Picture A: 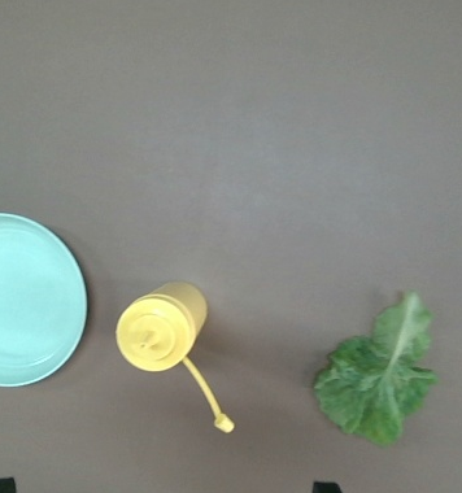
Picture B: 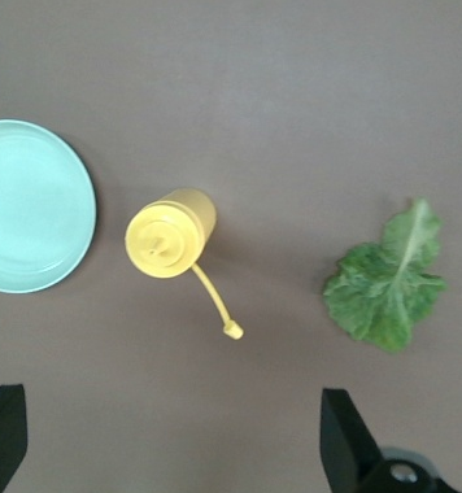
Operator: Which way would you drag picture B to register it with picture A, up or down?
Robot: down
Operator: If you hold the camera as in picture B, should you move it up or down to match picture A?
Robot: up
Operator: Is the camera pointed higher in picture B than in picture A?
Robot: no
